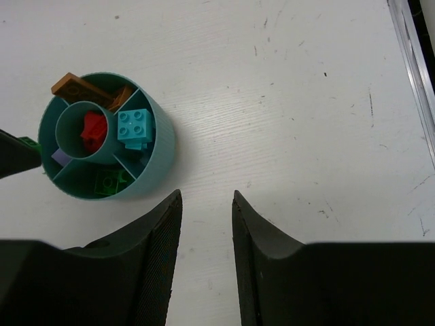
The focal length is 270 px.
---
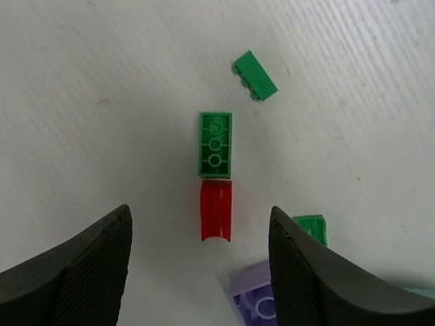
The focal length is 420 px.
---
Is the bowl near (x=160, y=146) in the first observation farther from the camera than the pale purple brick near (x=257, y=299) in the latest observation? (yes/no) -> Yes
